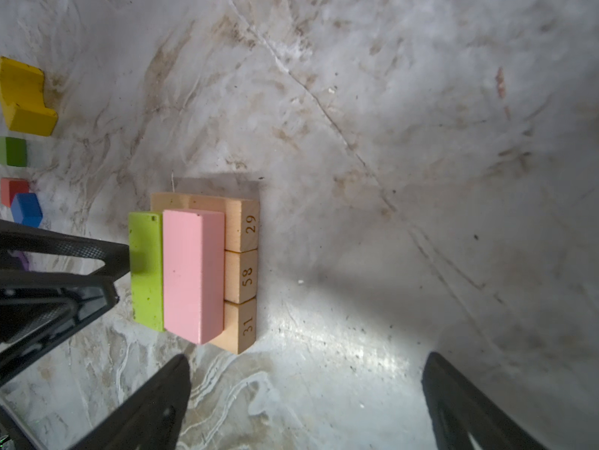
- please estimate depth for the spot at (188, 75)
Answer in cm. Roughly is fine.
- around 16 cm
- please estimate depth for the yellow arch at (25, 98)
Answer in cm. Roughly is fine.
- around 25 cm
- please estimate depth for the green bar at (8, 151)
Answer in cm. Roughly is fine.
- around 29 cm
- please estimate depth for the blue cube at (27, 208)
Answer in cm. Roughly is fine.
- around 28 cm
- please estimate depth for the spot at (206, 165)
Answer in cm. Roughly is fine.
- around 15 cm
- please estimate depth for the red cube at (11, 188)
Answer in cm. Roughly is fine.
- around 29 cm
